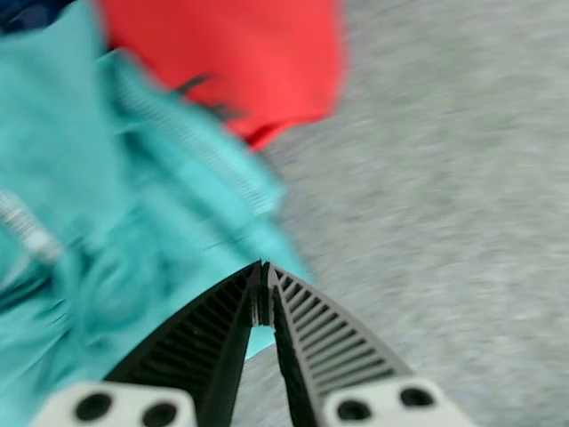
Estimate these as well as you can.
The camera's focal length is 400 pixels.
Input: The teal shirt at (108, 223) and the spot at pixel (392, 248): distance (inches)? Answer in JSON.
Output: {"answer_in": 6.7}
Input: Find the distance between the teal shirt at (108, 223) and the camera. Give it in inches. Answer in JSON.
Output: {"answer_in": 8.6}
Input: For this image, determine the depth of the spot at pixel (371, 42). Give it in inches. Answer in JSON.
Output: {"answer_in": 9.4}
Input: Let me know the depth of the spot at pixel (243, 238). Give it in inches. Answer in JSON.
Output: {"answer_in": 9.2}
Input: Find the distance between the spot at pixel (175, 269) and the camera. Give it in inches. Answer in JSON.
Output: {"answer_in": 9.2}
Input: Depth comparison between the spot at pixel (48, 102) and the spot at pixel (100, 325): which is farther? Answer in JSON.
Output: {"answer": "spot at pixel (100, 325)"}
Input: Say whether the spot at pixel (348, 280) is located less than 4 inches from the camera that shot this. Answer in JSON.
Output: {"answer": false}
